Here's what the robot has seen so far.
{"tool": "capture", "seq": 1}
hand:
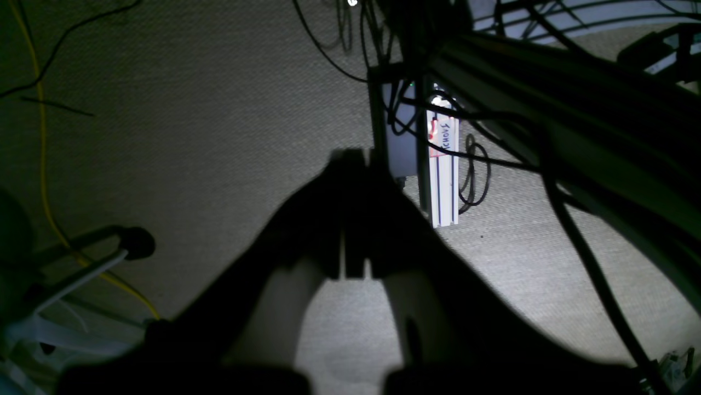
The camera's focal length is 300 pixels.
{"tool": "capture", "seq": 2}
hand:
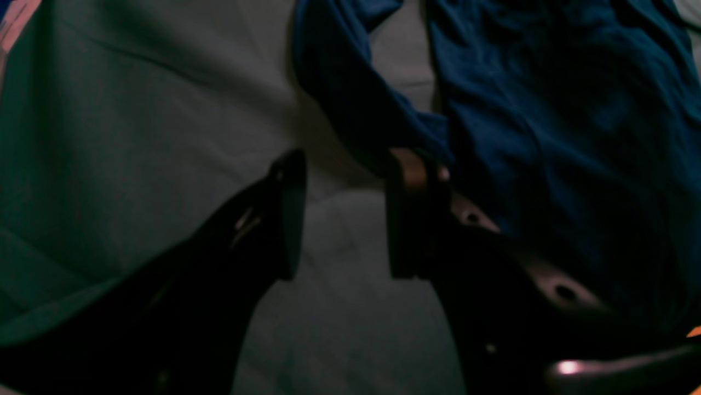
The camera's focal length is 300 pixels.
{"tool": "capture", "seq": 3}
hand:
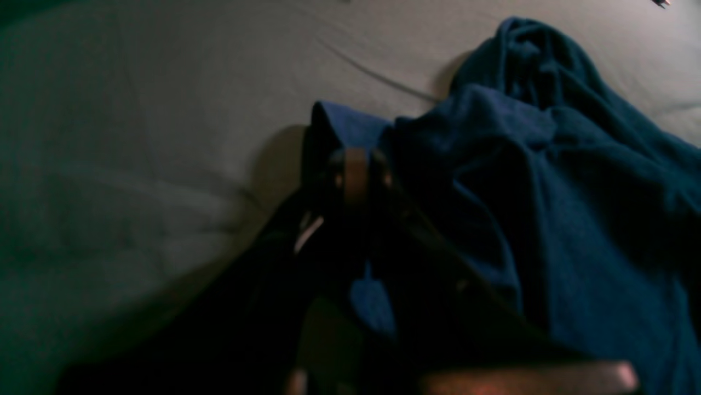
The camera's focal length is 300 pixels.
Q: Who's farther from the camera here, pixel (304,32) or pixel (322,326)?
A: pixel (304,32)
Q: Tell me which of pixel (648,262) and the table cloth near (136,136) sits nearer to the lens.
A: the table cloth near (136,136)
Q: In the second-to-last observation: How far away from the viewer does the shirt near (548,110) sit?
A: 24.1cm
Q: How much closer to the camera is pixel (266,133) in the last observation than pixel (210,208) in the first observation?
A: 68.4cm
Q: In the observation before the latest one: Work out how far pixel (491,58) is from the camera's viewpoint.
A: 25.9cm
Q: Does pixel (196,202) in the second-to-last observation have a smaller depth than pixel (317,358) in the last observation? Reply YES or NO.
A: NO
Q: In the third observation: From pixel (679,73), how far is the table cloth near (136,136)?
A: 52.8cm
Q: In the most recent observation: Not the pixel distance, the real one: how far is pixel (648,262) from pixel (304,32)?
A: 25.7cm
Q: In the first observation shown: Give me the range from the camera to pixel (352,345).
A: 107.8cm
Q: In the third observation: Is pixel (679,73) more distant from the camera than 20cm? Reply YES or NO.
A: YES
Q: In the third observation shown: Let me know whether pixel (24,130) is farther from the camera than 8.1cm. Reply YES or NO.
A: YES
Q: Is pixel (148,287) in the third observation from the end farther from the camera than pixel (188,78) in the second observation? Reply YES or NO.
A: YES
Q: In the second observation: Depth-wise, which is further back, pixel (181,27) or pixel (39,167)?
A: pixel (181,27)
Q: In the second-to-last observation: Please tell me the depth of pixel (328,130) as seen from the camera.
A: 21.4cm
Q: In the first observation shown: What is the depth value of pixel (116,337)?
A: 109.9cm
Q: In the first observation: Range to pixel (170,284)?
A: 99.4cm
